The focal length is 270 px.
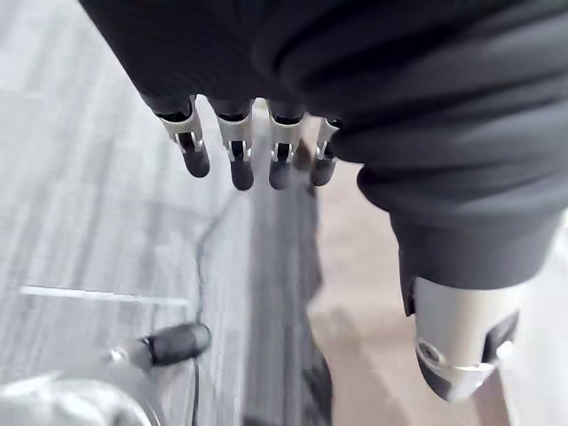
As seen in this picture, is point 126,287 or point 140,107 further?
point 140,107

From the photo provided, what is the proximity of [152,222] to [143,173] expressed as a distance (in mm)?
135

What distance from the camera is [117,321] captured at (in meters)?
0.529

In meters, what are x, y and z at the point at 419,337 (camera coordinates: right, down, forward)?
(0.040, 0.037, 0.085)

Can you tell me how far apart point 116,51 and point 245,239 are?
1.954 feet

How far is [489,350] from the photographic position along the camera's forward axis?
74 millimetres

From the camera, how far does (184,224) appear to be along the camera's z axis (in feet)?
2.086

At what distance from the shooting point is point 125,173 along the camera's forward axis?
653 millimetres

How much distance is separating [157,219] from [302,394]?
495mm

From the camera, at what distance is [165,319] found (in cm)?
54.8

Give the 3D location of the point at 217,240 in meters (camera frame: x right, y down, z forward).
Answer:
(-0.175, 0.044, 0.639)

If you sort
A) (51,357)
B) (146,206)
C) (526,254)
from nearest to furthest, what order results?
(526,254)
(51,357)
(146,206)

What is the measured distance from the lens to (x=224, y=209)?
67.2 centimetres

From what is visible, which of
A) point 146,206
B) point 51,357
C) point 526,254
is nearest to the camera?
point 526,254

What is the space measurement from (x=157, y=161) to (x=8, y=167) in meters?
0.309

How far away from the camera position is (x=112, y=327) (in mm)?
523

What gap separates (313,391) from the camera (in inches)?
21.84

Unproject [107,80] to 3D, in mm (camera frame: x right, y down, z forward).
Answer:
(-511, -394, 749)

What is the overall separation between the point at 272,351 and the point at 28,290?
19.33 inches

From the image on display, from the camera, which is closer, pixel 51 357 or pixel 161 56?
pixel 161 56

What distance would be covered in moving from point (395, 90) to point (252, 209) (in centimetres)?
65.2

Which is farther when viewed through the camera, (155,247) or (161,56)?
(155,247)

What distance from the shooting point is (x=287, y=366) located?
1.854 ft
